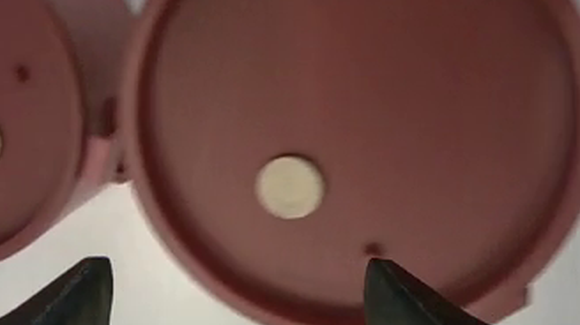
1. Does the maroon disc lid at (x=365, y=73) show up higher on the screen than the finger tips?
Yes.
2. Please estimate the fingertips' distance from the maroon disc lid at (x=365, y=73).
8.9 centimetres.
